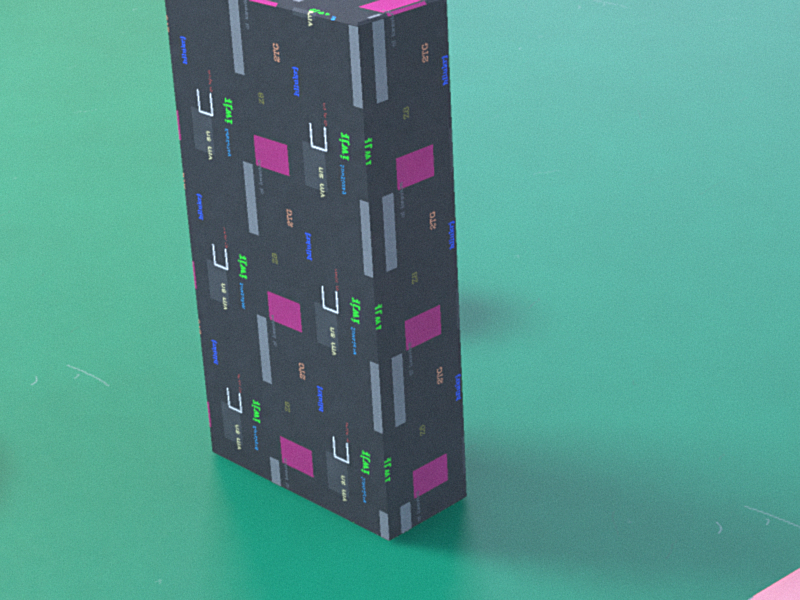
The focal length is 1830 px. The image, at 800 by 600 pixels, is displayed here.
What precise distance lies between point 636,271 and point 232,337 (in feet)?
0.718

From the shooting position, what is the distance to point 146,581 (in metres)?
0.562

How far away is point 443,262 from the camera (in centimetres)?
55.8

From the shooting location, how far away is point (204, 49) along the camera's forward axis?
56.0 centimetres

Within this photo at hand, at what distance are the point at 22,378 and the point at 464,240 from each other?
206 millimetres

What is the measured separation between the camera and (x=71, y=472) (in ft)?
2.055

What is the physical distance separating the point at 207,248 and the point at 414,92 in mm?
103

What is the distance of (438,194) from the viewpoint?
548 millimetres

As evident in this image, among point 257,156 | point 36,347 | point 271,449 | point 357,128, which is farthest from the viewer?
point 36,347

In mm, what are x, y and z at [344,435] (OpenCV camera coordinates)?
(-17, 43, 574)

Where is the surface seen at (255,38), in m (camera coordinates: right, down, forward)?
(-0.043, -0.077, 0.540)

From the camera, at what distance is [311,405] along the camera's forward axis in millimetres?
581

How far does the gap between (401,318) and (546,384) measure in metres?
0.131

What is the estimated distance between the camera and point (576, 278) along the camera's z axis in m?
0.752

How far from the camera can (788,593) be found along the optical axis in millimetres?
509

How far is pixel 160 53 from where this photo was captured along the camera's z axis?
107.4 centimetres

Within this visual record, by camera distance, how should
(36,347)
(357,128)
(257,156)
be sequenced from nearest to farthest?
(357,128), (257,156), (36,347)

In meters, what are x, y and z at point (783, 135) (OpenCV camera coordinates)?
(0.188, -0.080, 0.895)

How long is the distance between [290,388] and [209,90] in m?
0.098

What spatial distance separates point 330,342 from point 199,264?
0.063 metres

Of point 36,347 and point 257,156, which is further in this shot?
point 36,347

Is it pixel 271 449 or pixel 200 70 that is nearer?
pixel 200 70
